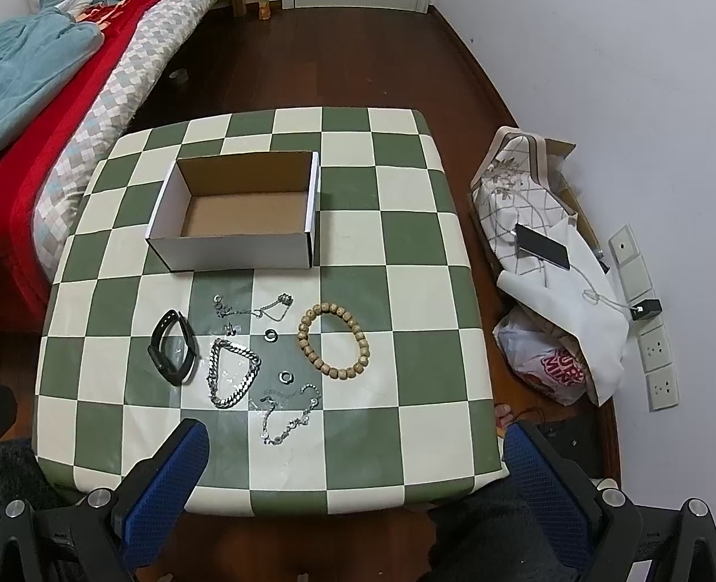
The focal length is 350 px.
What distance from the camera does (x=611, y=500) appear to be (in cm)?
5.7

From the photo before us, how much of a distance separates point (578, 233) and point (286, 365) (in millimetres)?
821

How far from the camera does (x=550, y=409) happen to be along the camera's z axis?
2.454ft

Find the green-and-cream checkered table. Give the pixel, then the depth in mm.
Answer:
[416,287], 387 mm

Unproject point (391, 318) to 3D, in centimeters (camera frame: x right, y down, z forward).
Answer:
(3.5, 2.9, 36.9)

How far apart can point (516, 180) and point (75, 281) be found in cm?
92.5

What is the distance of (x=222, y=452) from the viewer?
0.973 ft

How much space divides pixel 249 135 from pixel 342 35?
1.492m

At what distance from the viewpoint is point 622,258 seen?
0.676 meters

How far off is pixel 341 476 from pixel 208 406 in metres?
0.148

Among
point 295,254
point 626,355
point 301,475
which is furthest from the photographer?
point 626,355

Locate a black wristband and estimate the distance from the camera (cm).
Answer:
(174, 348), 33.6 cm

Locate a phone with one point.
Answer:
(541, 246)

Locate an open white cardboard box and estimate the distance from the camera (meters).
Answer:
(239, 221), 0.408 meters

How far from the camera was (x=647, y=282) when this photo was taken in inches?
23.44

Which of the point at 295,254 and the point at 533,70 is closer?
the point at 295,254

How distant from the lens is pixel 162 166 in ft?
1.469

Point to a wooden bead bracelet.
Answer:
(334, 340)

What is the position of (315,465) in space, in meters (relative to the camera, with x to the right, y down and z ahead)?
(-0.040, 0.163, 0.300)

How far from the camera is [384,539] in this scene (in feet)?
2.012

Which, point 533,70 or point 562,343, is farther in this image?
point 533,70

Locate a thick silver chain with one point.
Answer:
(233, 372)

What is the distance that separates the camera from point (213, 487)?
28.0 centimetres
